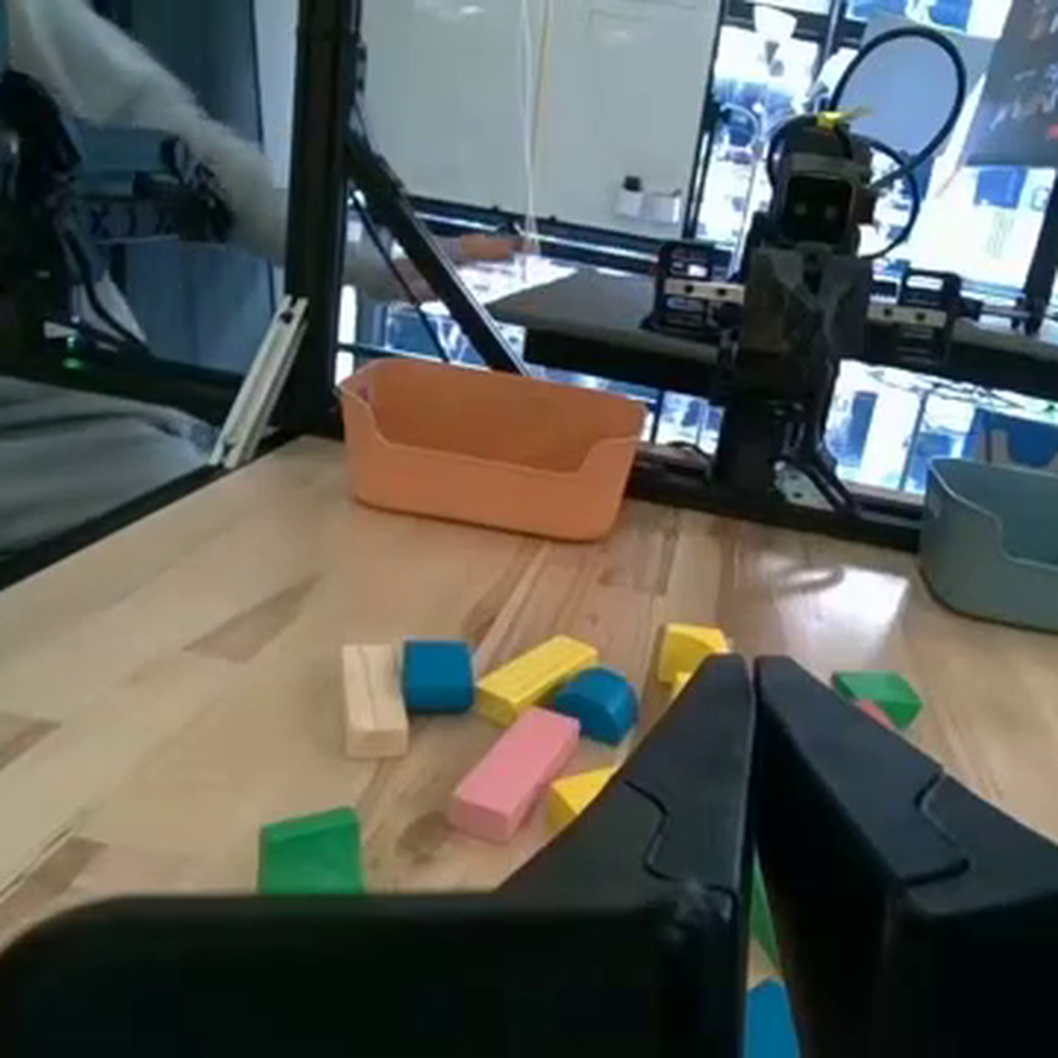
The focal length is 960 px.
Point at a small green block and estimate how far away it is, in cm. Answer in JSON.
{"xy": [312, 841], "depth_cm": 30.3}
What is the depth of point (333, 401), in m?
0.768
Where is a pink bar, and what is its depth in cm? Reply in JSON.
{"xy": [504, 789], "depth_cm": 36.4}
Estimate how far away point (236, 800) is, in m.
0.350
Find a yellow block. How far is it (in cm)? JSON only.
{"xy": [536, 674], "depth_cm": 44.8}
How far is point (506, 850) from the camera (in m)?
0.352
